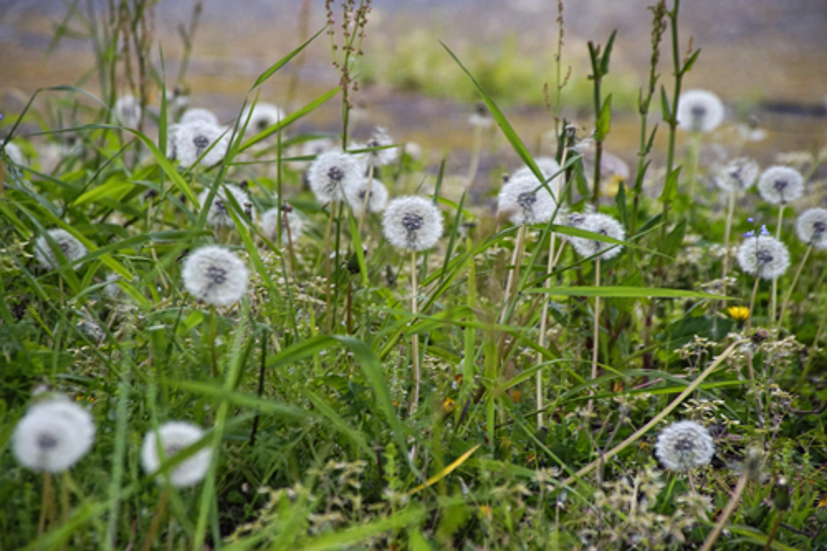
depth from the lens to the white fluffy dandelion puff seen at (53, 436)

49.5 centimeters.

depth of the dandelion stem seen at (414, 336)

68.6 centimeters.

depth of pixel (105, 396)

64.2 centimeters.

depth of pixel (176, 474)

52.1 centimeters.

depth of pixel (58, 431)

49.5 centimeters.

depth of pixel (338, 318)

76.9 centimeters.

